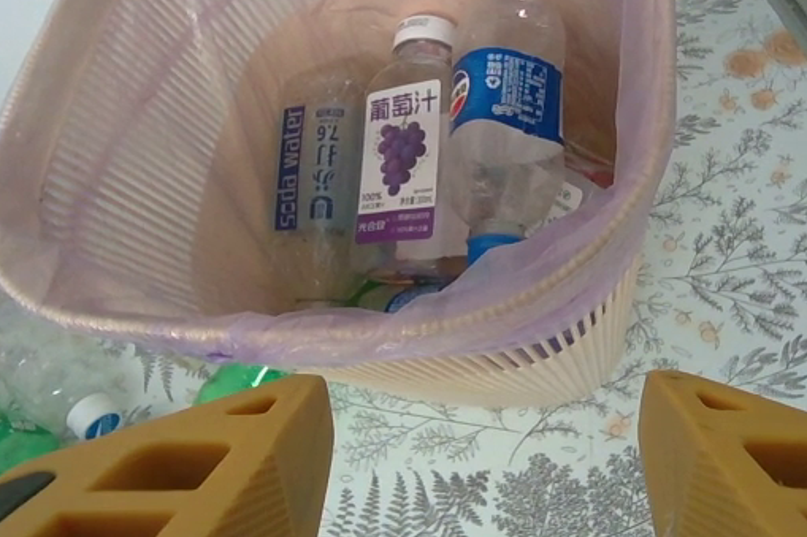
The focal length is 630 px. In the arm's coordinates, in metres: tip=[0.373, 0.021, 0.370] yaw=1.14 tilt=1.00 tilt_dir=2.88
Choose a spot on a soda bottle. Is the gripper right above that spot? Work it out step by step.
Soda bottle: pixel (298, 171)
Going straight down, the gripper lands at: (622, 499)
Error right in the picture ~ -0.157 m
Error up in the picture ~ 0.165 m
Picture right, in the arm's axes = (cos(yaw), sin(yaw)) = (cos(1.14), sin(1.14)) = (0.418, 0.909)
Picture up, in the arm's axes = (-sin(yaw), cos(yaw)) = (-0.909, 0.418)
Move = error right * picture right + error up * picture up = -0.157 * (0.418, 0.909) + 0.165 * (-0.909, 0.418) = (-0.216, -0.074) m
Target = tip + move = (0.373, 0.021) + (-0.216, -0.074) = (0.157, -0.053) m
Length of the move = sqrt((-0.216)**2 + (-0.074)**2) = 0.228 m
Lined up (within 0.02 m)? 0.228 >= 0.02, so no
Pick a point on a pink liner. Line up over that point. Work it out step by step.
Pink liner: pixel (116, 68)
Going straight down, the gripper lands at: (622, 499)
Error right in the picture ~ -0.202 m
Error up in the picture ~ 0.174 m
Picture right, in the arm's axes = (cos(yaw), sin(yaw)) = (cos(1.14), sin(1.14)) = (0.418, 0.909)
Picture up, in the arm's axes = (-sin(yaw), cos(yaw)) = (-0.909, 0.418)
Move = error right * picture right + error up * picture up = -0.202 * (0.418, 0.909) + 0.174 * (-0.909, 0.418) = (-0.243, -0.111) m
Target = tip + move = (0.373, 0.021) + (-0.243, -0.111) = (0.130, -0.090) m
Length of the move = sqrt((-0.243)**2 + (-0.111)**2) = 0.267 m
Lined up already (within 0.02 m)? 0.267 >= 0.02, so no
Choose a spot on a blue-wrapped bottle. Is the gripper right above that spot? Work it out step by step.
Blue-wrapped bottle: pixel (508, 108)
Going straight down, the gripper lands at: (622, 499)
Error right in the picture ~ -0.027 m
Error up in the picture ~ 0.166 m
Picture right, in the arm's axes = (cos(yaw), sin(yaw)) = (cos(1.14), sin(1.14)) = (0.418, 0.909)
Picture up, in the arm's axes = (-sin(yaw), cos(yaw)) = (-0.909, 0.418)
Move = error right * picture right + error up * picture up = -0.027 * (0.418, 0.909) + 0.166 * (-0.909, 0.418) = (-0.162, 0.045) m
Target = tip + move = (0.373, 0.021) + (-0.162, 0.045) = (0.211, 0.066) m
Length of the move = sqrt((-0.162)**2 + 0.045**2) = 0.168 m
Lined up (within 0.02 m)? 0.168 >= 0.02, so no
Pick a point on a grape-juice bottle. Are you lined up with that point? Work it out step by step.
Grape-juice bottle: pixel (401, 140)
Going straight down, the gripper lands at: (622, 499)
Error right in the picture ~ -0.095 m
Error up in the picture ~ 0.178 m
Picture right, in the arm's axes = (cos(yaw), sin(yaw)) = (cos(1.14), sin(1.14)) = (0.418, 0.909)
Picture up, in the arm's axes = (-sin(yaw), cos(yaw)) = (-0.909, 0.418)
Move = error right * picture right + error up * picture up = -0.095 * (0.418, 0.909) + 0.178 * (-0.909, 0.418) = (-0.202, -0.012) m
Target = tip + move = (0.373, 0.021) + (-0.202, -0.012) = (0.171, 0.009) m
Length of the move = sqrt((-0.202)**2 + (-0.012)**2) = 0.202 m
Lined up (within 0.02 m)? 0.202 >= 0.02, so no
